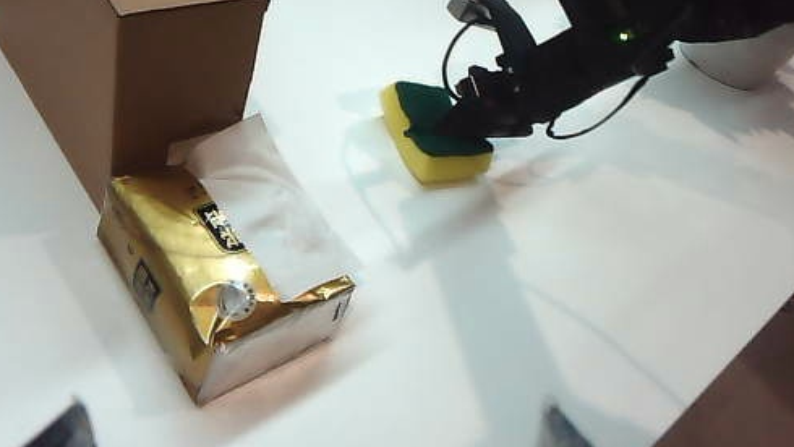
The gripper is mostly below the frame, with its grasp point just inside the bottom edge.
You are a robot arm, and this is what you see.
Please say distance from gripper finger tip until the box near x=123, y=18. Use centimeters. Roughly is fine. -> Straight-line range from the fingertips to the box near x=123, y=18: 33cm.
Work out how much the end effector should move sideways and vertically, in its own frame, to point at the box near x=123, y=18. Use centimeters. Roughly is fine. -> To line the gripper up with the box near x=123, y=18 in its own frame, it should move 13cm to the left and 5cm down.
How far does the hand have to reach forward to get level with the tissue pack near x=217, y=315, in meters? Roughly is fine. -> The gripper's remaining advance to be level with the tissue pack near x=217, y=315 is 0.24m.
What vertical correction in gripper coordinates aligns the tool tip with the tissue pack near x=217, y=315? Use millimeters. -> The up/down move of the end effector in its own frame that lines it up with the tissue pack near x=217, y=315 is 199mm down.
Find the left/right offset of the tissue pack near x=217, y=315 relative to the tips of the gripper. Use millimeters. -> For the fingers to line up with the tissue pack near x=217, y=315, the hand should shift 84mm to the left.
